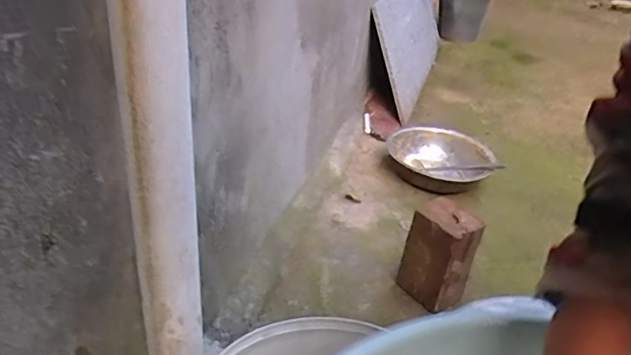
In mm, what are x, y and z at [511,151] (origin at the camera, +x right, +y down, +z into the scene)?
(683, -92, 1924)

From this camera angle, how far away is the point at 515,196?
1653 mm

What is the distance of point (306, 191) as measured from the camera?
1.510m

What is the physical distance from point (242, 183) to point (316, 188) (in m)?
0.570

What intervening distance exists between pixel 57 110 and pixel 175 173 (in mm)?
134

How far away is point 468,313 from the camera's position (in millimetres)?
448

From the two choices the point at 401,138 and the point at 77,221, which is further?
the point at 401,138

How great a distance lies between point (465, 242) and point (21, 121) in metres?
0.900

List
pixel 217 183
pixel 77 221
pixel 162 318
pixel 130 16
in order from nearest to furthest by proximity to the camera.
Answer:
pixel 130 16
pixel 77 221
pixel 162 318
pixel 217 183

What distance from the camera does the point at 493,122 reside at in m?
2.210

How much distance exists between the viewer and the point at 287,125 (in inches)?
49.40

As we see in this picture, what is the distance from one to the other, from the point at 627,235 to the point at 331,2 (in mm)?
1172

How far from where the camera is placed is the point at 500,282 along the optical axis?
1.320 meters

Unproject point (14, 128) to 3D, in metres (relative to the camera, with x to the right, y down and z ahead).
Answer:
(-0.252, -0.041, 0.444)

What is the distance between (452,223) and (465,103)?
1405 mm

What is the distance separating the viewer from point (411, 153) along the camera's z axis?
70.89 inches

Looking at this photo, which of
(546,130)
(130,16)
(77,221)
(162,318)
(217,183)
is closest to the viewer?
(130,16)

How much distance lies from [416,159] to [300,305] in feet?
2.698

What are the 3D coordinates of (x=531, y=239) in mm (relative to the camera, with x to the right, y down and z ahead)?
(551, 158, 1423)

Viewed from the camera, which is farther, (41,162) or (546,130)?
(546,130)

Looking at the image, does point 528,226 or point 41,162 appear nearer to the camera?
point 41,162

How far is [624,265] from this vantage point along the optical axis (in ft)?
1.098

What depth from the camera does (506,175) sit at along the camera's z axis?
1752 mm
